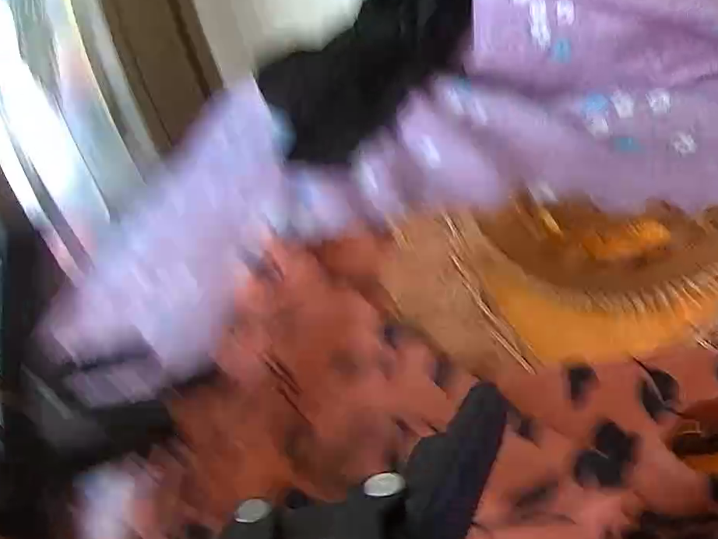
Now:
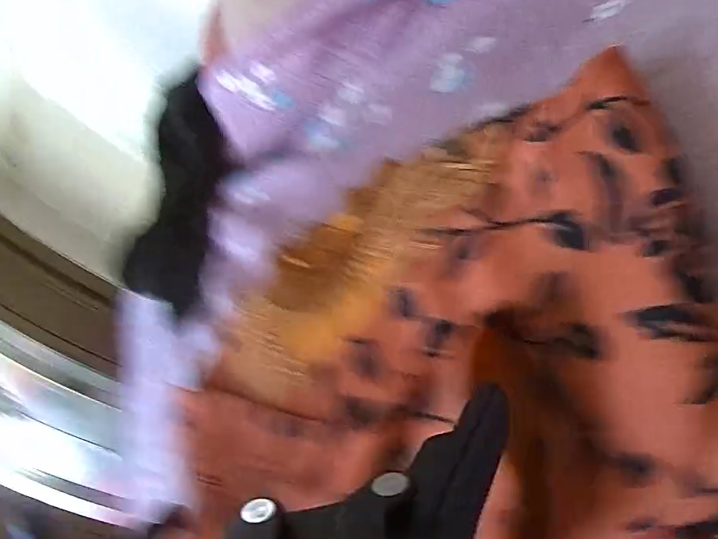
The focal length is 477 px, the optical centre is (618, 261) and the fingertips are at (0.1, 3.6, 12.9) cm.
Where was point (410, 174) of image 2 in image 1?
out of view
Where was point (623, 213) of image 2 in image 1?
out of view
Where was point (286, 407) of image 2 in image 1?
[461, 362]
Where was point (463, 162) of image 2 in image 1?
out of view
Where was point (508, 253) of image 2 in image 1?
out of view
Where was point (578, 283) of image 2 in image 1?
out of view
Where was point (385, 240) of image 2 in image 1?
[712, 282]
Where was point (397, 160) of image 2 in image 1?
out of view
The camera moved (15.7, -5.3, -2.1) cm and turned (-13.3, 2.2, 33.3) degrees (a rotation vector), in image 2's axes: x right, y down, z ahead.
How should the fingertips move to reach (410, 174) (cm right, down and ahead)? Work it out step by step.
Match in image 1: out of view, so can't triangulate
Depth by eye ≈ 27.1 cm
Right of the camera ≈ -12.8 cm
Down from the camera ≈ -5.4 cm
Offset = (right, down, depth) − fingertips = (-12.8, -5.4, 27.1) − (0.1, 3.6, 12.9) = (-12.9, -9.0, 14.2) cm
Would closing now pinch that exact spot? no
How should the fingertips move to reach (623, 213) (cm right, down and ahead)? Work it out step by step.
Match in image 1: out of view, so can't triangulate
Depth by eye ≈ 19.1 cm
Right of the camera = (x − centre x) × depth ÷ focal length = (623 − 618) × 19.1 ÷ 477 = 0.2 cm
Down from the camera = (y − centre y) × depth ÷ focal length = (213 − 261) × 19.1 ÷ 477 = -1.9 cm
Offset = (right, down, depth) − fingertips = (0.2, -1.9, 19.1) − (0.1, 3.6, 12.9) = (0.1, -5.5, 6.2) cm
Would closing now pinch that exact spot? no
